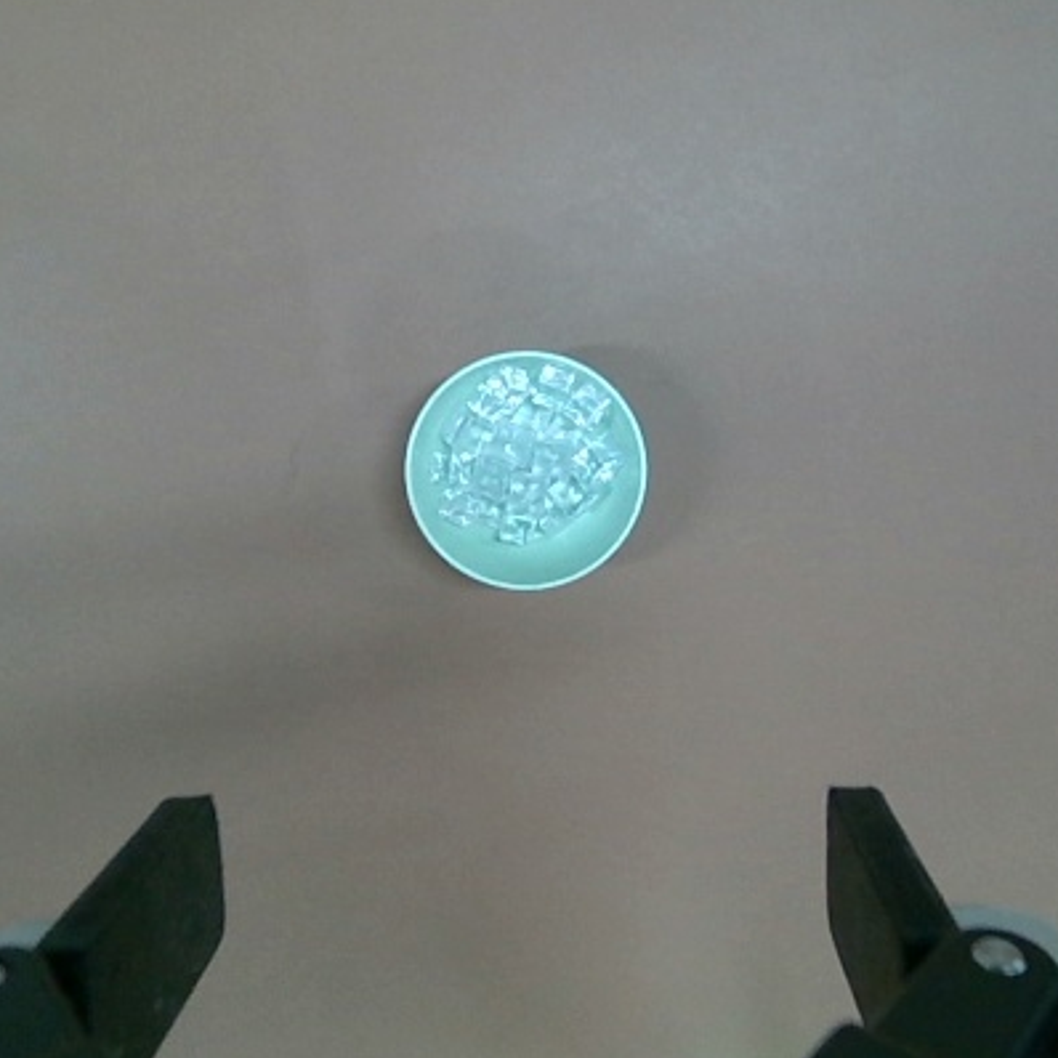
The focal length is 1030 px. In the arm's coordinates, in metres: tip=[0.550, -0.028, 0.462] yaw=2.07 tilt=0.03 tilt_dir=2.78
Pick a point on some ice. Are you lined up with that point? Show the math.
Ice: at (527, 466)
Going straight down, the gripper lands at: (549, 467)
Gap right in the image ~ -0.012 m
Gap up in the image ~ 0.001 m
Image right, in the arm's axes = (cos(yaw), sin(yaw)) = (cos(2.07), sin(2.07)) = (-0.479, 0.878)
Image up, in the arm's axes = (-sin(yaw), cos(yaw)) = (-0.878, -0.479)
Move = gap right * image right + gap up * image up = -0.012 * (-0.479, 0.878) + 0.001 * (-0.878, -0.479) = (0.005, -0.011) m
New position = tip + move = (0.550, -0.028) + (0.005, -0.011) = (0.555, -0.039) m
Length of the move = sqrt(0.005**2 + (-0.011)**2) = 0.012 m
Lined up (within 0.02 m)? 0.012 < 0.02, so yes
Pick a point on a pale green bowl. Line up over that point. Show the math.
Pale green bowl: at (434, 535)
Going straight down, the gripper lands at: (549, 467)
Gap right in the image ~ -0.064 m
Gap up in the image ~ -0.037 m
Image right, in the arm's axes = (cos(yaw), sin(yaw)) = (cos(2.07), sin(2.07)) = (-0.479, 0.878)
Image up, in the arm's axes = (-sin(yaw), cos(yaw)) = (-0.878, -0.479)
Move = gap right * image right + gap up * image up = -0.064 * (-0.479, 0.878) + (-0.037) * (-0.878, -0.479) = (0.063, -0.038) m
New position = tip + move = (0.550, -0.028) + (0.063, -0.038) = (0.613, -0.066) m
Length of the move = sqrt(0.063**2 + (-0.038)**2) = 0.074 m
Lined up already (within 0.02 m)? 0.074 >= 0.02, so no
